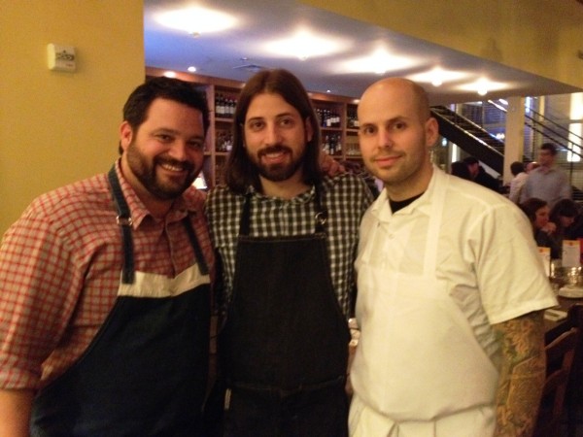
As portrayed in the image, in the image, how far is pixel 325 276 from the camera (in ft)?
5.18

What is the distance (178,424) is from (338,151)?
23.6ft

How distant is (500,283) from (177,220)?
0.87m

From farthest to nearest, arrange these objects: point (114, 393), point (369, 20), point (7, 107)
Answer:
point (369, 20) > point (7, 107) > point (114, 393)

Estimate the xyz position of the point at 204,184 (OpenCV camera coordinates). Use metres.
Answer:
(-1.03, -0.41, 6.27)

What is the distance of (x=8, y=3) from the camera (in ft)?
8.06

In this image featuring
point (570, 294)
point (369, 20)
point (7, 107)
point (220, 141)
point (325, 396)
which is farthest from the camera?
point (220, 141)

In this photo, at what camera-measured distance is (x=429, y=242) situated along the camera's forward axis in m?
1.40

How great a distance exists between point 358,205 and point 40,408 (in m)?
1.06

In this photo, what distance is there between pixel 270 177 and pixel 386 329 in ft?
1.85

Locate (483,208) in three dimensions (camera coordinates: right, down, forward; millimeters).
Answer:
(488, -26, 1342)

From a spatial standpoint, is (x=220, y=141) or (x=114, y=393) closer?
(x=114, y=393)

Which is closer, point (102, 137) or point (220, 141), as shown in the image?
point (102, 137)

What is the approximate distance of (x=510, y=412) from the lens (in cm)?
129

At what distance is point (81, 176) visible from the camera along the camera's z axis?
2729 mm

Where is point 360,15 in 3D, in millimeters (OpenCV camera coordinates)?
(550, -1634, 4238)

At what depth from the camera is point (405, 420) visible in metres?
1.40

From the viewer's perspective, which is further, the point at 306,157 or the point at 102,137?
the point at 102,137

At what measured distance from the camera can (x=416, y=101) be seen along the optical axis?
1502mm

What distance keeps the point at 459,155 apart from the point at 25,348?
1284 centimetres

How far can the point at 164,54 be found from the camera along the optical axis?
5.34 meters

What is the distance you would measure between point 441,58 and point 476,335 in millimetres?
5078

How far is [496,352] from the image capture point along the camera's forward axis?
141 centimetres
